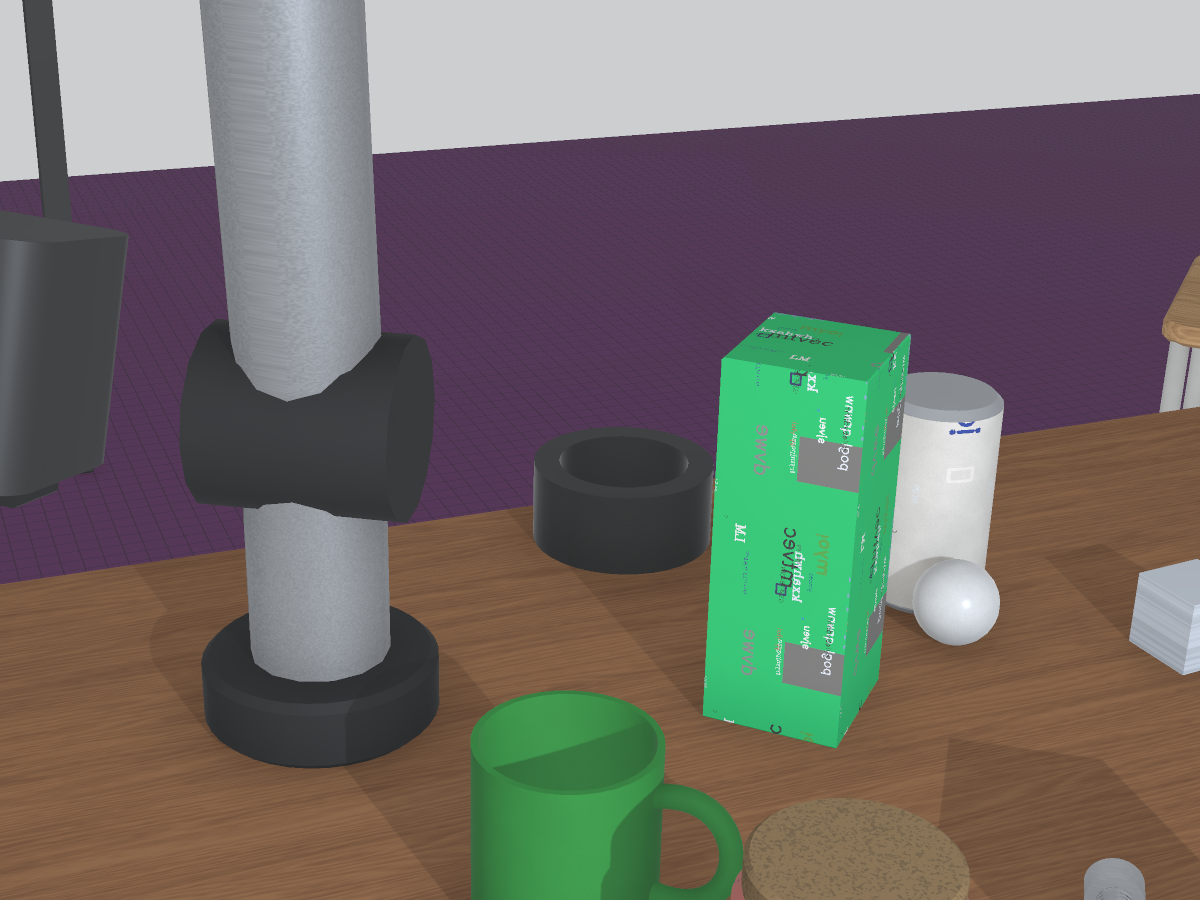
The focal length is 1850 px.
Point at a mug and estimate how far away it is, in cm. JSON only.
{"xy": [580, 825], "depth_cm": 71.3}
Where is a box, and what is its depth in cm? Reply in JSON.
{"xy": [803, 524], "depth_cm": 86.0}
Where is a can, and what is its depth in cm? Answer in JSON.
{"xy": [943, 478], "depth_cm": 98.9}
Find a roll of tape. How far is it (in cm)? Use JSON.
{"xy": [622, 514], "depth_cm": 104.8}
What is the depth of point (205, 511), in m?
3.075
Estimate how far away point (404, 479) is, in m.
0.847
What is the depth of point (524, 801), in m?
0.712
